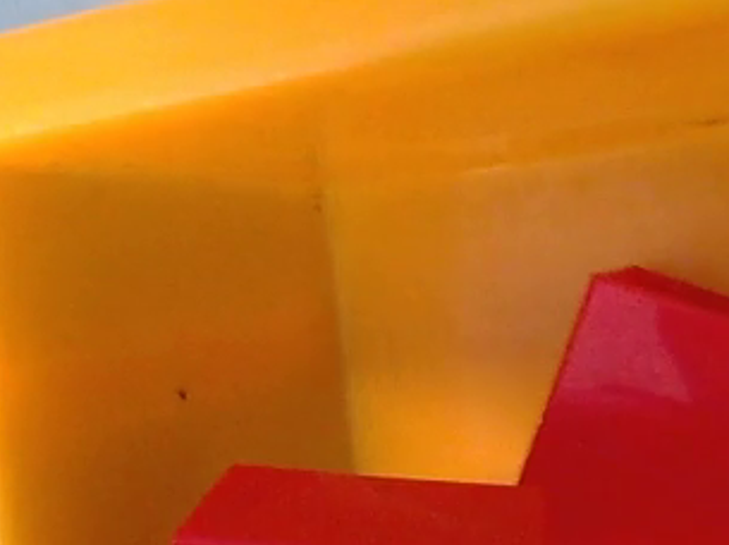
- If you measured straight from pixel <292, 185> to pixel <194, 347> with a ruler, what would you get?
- Approx. 0.033 m.
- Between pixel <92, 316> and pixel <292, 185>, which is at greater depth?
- Pixel <292, 185>.
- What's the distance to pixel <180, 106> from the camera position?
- Approx. 0.081 m.
